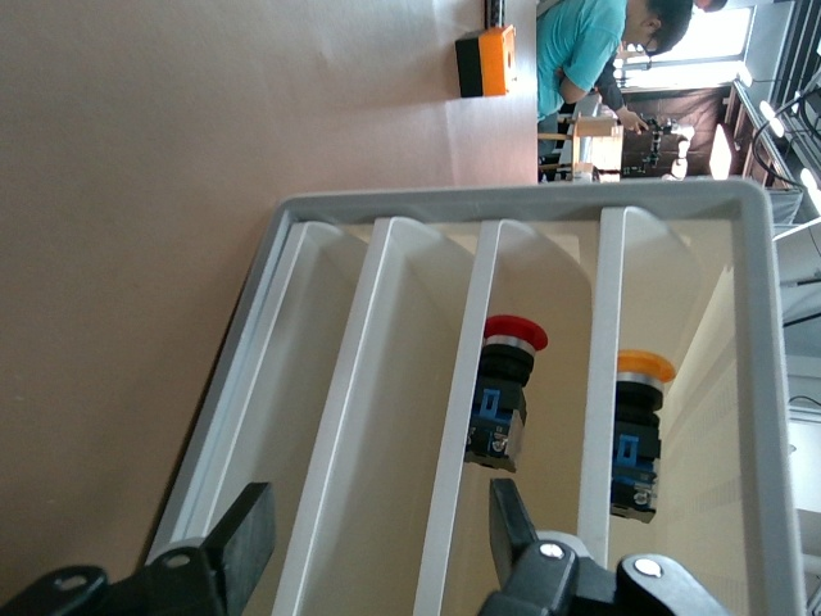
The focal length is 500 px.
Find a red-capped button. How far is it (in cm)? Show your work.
Position in the image: (512, 386)
Opposite edges: (487, 465), (520, 318)
Apparent size = √((520 - 487)² + (465 - 318)²) = 151 px
Actual size ≈ 7.9 cm
Distance = focal length × actual size / apparent size = 500 × 7.9 / 151 = 26.2 cm
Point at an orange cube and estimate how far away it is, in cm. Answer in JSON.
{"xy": [489, 60], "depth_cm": 66.7}
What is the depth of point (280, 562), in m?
0.263
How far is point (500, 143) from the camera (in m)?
0.966
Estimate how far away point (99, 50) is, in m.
0.220
